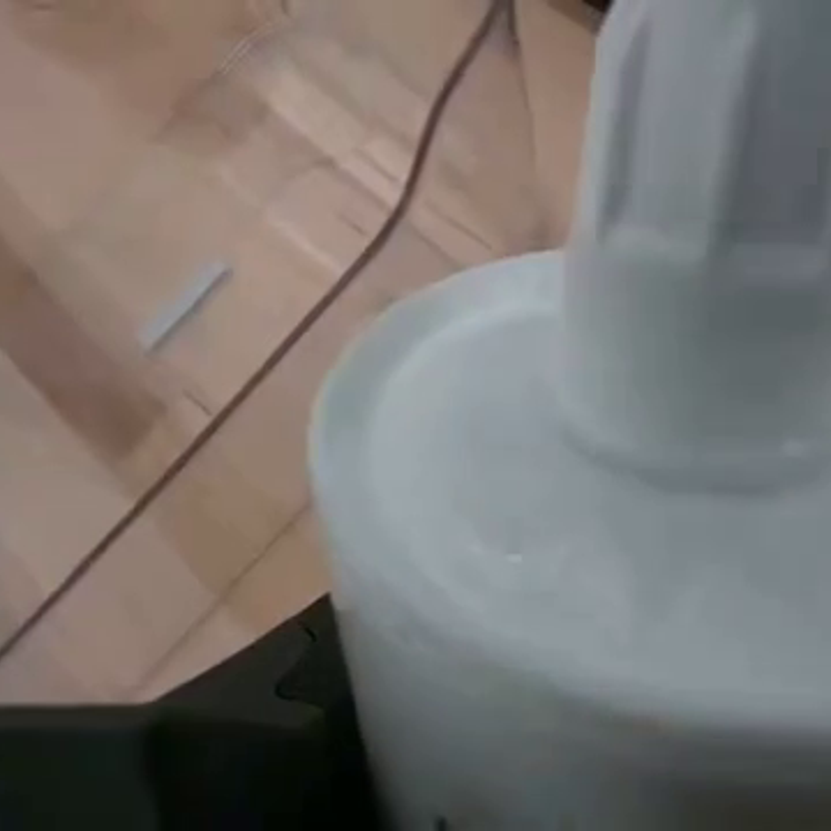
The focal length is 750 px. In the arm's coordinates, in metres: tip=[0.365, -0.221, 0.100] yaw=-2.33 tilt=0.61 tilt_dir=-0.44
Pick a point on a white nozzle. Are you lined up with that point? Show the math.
White nozzle: at (755, 91)
Spot straight below the gripper: (598, 545)
Gap right in the picture ≈ 0.018 m
Gap up in the picture ≈ 0.026 m
Picture right, in the arm's axes = (cos(yaw), sin(yaw)) = (cos(-2.33), sin(-2.33)) = (-0.688, -0.725)
Picture up, in the arm's axes = (-sin(yaw), cos(yaw)) = (0.725, -0.688)
Move = gap right × picture right + gap up × picture up = 0.018 × (-0.688, -0.725) + 0.026 × (0.725, -0.688) = (0.006, -0.031) m
New position = tip + move = (0.365, -0.221) + (0.006, -0.031) = (0.371, -0.252) m
Length of the move = √(0.006² + (-0.031)²) = 0.032 m
Lined up (within 0.02 m)? 0.032 ≥ 0.02, so no
